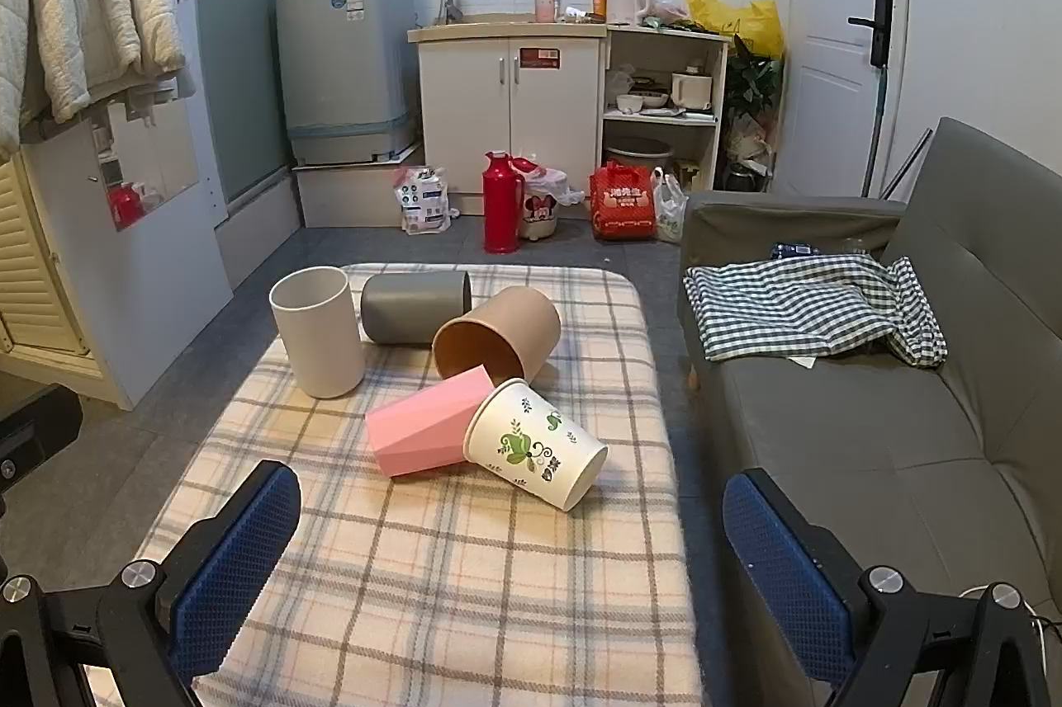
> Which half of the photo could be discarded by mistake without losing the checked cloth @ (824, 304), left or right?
left
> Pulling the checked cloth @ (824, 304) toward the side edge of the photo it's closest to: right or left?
right
